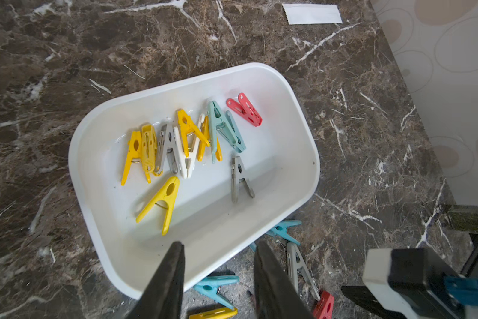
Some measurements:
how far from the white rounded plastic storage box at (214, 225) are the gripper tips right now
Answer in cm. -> It's 15.4 cm.
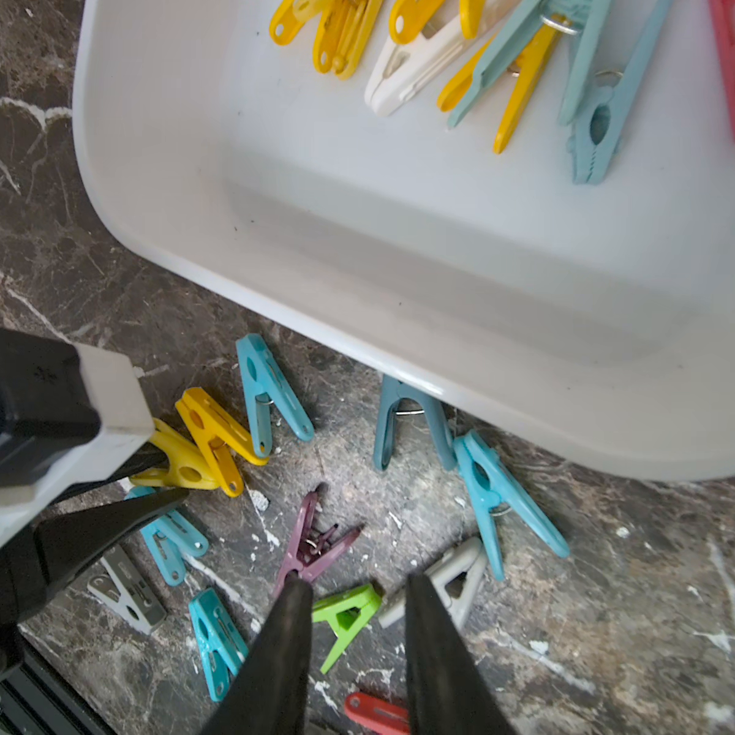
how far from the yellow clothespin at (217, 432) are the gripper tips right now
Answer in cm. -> It's 13.4 cm.
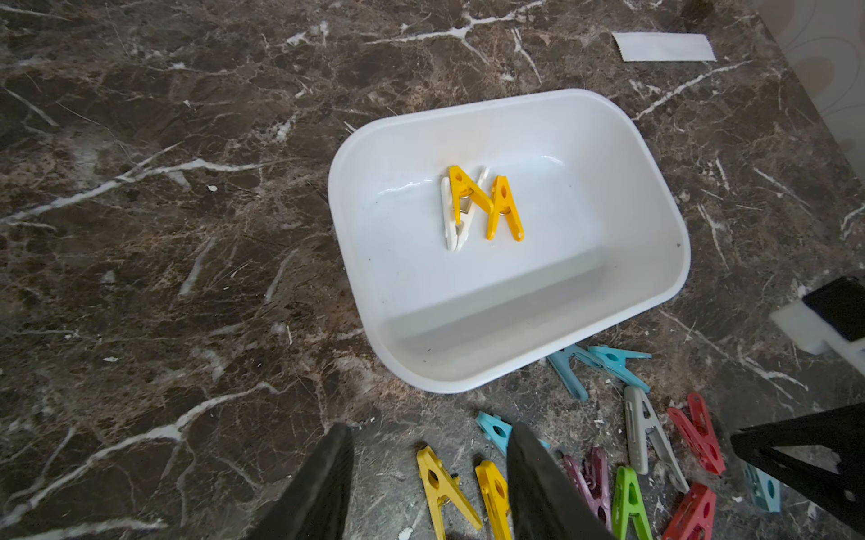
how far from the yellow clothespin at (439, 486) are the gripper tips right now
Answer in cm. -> It's 12.9 cm.
